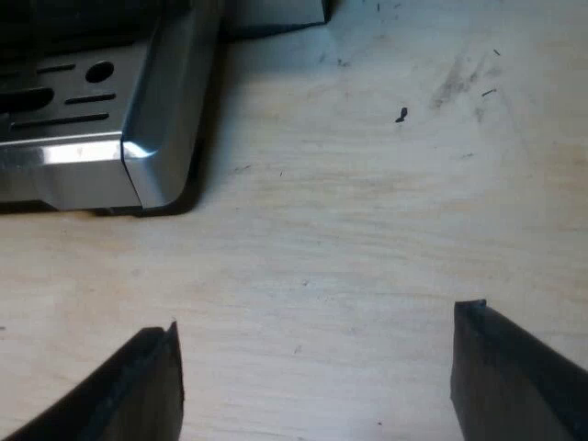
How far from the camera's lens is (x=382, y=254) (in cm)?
30.9

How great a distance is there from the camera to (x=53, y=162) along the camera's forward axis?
32.5cm

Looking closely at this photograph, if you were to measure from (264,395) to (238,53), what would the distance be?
0.26m

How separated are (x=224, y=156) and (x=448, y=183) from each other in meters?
0.15

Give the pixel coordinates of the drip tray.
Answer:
[146,155]

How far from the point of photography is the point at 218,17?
1.337ft

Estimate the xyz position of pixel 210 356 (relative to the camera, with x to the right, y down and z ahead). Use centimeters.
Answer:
(-4.8, 6.7, 29.7)

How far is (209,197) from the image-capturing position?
1.170 feet

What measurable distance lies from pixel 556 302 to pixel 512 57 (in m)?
0.17

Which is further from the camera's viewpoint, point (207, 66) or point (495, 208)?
point (207, 66)

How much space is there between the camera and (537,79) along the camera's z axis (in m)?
0.35

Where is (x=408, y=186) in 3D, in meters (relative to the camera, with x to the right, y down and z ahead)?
(0.062, -0.026, 0.330)

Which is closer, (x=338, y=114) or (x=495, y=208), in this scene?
(x=495, y=208)

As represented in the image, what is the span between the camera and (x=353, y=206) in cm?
33.0

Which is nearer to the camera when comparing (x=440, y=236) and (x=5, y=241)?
(x=440, y=236)

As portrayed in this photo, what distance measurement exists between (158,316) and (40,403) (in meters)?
0.07

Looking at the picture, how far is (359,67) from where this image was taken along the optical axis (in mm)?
392

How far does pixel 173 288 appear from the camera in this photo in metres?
0.33
